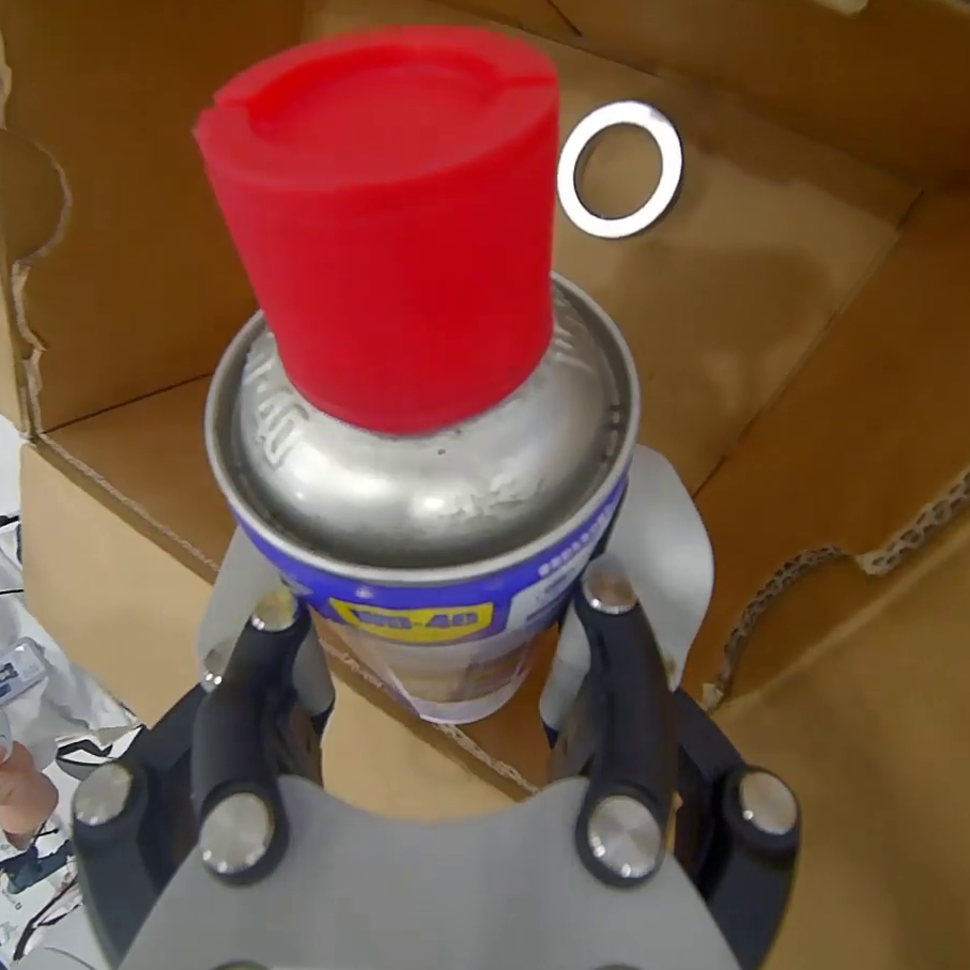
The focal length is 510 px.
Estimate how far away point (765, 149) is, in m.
0.184
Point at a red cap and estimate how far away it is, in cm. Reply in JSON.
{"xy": [379, 171], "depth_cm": 4.2}
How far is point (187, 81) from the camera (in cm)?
21.4
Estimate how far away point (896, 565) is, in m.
0.097
